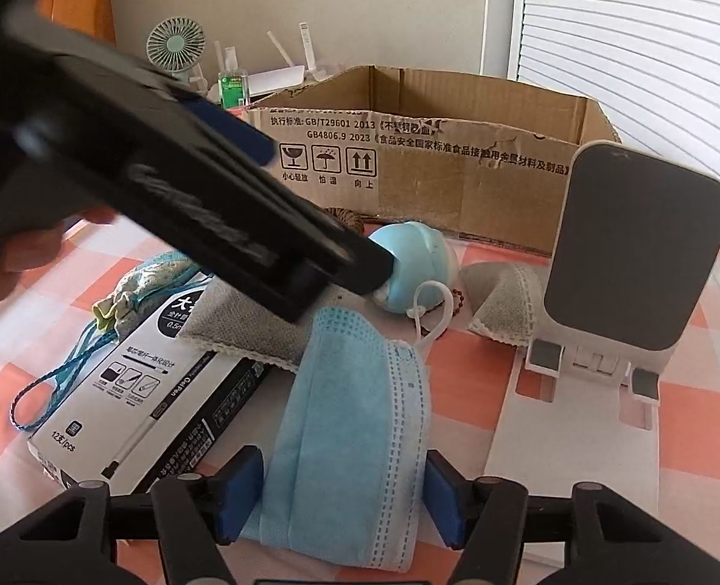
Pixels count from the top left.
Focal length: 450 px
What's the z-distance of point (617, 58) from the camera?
Approximately 54.4 cm.
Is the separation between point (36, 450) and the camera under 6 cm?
No.
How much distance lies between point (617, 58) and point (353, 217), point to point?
Approximately 56.7 cm.
